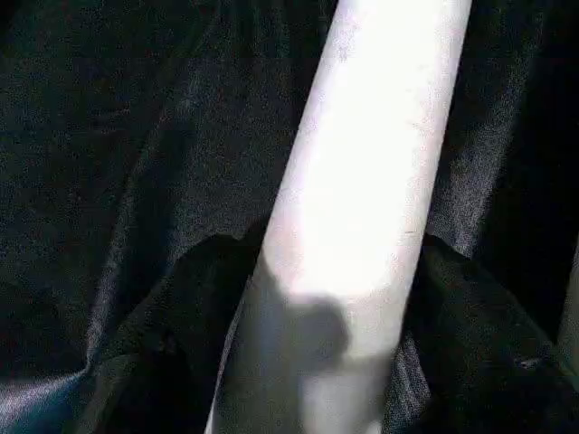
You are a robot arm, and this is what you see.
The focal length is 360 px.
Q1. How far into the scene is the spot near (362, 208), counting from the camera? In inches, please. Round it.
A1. 3

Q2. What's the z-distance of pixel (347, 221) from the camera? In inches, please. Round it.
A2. 3

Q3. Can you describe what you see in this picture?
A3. A long, smooth white cylindrical object runs between two black gripper fingers, with dark, wrinkled fabric behind it.

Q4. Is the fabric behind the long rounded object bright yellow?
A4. No, the fabric is dark, close to black.

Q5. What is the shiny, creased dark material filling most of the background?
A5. Dark fabric

